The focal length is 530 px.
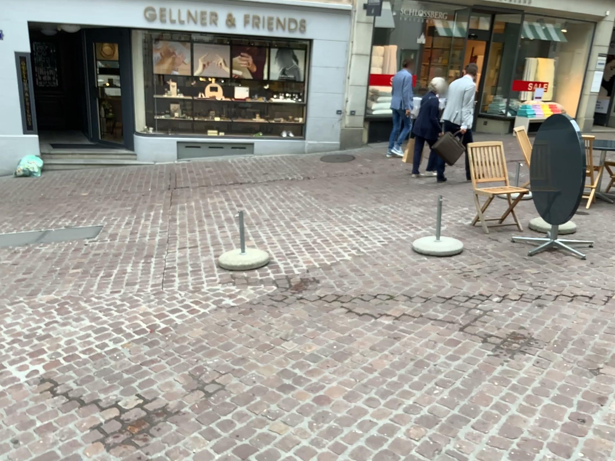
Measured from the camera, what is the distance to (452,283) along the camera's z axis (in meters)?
4.18

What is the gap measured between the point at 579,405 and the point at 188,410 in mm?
1889

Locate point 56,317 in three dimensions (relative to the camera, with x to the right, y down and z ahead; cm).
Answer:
(-178, 62, 371)

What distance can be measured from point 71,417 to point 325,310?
1.78 meters

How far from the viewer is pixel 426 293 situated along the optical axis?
3.99 meters

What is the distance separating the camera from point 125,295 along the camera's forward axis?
4.08m

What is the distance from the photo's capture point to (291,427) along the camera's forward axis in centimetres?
239

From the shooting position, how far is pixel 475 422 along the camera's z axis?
2412mm

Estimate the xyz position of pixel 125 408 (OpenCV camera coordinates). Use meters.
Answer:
(-0.91, 0.88, 2.59)

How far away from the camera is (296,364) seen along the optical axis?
2.98 metres

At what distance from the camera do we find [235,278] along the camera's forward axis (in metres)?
4.41

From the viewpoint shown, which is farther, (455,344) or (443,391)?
(455,344)

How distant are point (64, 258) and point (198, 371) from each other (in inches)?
106

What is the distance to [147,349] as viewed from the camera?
10.5ft

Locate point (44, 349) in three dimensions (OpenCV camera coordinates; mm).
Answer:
(-1631, 738, 3236)

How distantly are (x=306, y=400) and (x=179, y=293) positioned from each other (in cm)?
183

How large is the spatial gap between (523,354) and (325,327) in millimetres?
1200

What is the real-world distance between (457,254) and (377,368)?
2252 millimetres

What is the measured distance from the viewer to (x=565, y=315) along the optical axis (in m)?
3.56
